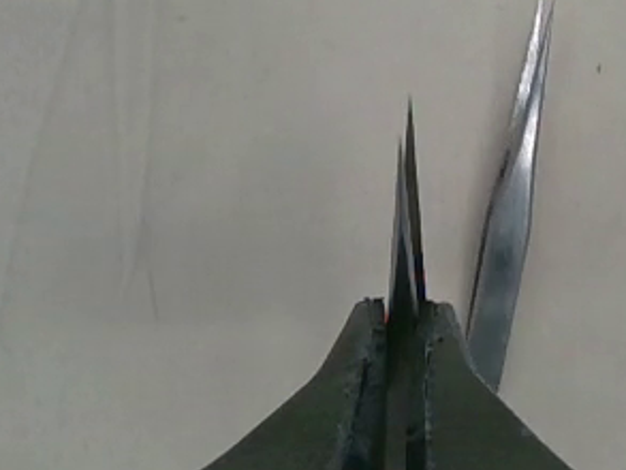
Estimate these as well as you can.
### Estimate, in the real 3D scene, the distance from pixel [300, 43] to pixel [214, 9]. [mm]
21

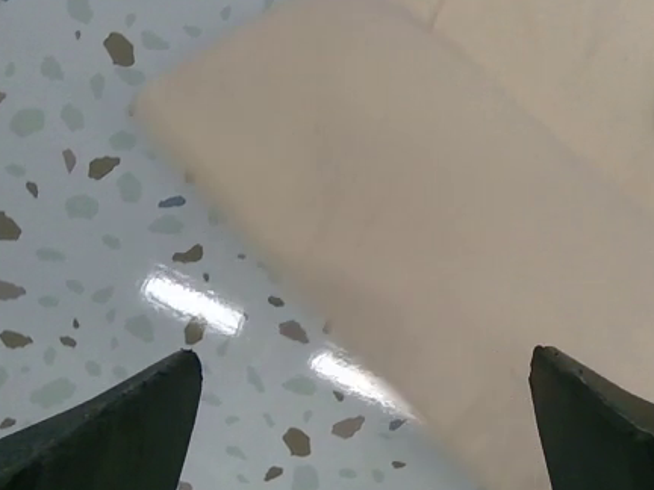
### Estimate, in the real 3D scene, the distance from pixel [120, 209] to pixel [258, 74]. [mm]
118

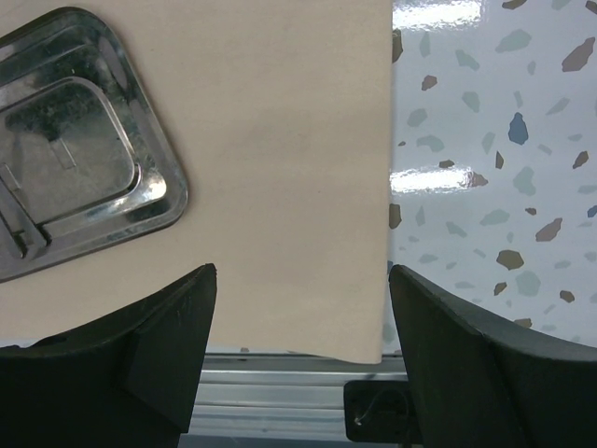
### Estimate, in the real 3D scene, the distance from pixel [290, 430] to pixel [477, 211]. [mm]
284

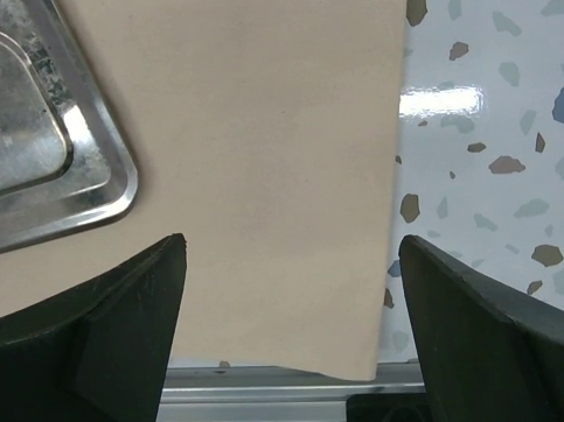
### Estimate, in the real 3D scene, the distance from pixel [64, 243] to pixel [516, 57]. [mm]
301

